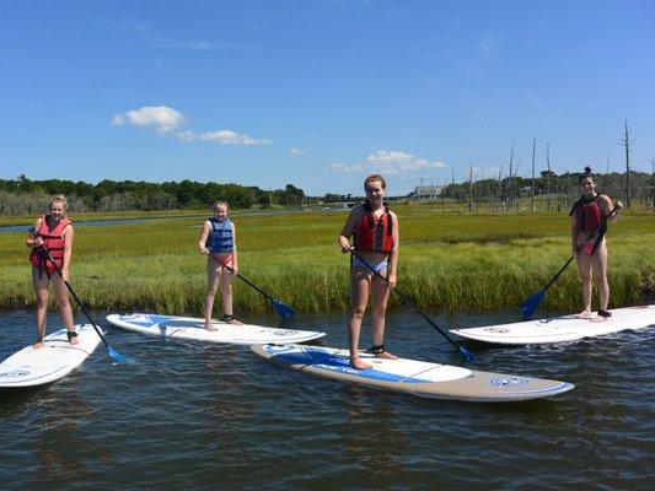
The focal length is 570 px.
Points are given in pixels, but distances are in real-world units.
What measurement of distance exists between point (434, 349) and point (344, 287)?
15.4ft

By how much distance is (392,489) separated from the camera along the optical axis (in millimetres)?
5074

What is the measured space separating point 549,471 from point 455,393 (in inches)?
71.3

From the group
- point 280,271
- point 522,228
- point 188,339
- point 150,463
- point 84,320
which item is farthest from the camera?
point 522,228

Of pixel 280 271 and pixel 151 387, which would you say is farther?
pixel 280 271

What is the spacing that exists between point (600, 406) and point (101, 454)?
18.8 feet

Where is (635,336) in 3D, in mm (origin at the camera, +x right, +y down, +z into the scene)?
(5400, 1604, 10001)

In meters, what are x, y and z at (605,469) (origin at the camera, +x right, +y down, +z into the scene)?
(2.59, 2.09, 5.31)

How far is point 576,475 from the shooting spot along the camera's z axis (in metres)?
5.21

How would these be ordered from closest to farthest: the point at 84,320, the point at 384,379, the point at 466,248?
the point at 384,379
the point at 84,320
the point at 466,248

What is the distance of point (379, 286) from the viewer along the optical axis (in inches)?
309

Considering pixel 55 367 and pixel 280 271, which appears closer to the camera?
pixel 55 367

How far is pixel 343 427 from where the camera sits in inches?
253

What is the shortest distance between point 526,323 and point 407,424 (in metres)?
5.02

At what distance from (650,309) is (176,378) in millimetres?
9210

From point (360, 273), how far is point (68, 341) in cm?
546

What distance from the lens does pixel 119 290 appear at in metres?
15.2

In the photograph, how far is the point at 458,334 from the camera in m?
9.72

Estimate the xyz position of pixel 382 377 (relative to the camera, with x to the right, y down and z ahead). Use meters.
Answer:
(0.74, 1.77, 7.59)

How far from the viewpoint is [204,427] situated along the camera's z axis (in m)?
6.54

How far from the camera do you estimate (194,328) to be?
10.9m

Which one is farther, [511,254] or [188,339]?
[511,254]

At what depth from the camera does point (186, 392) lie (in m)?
7.79
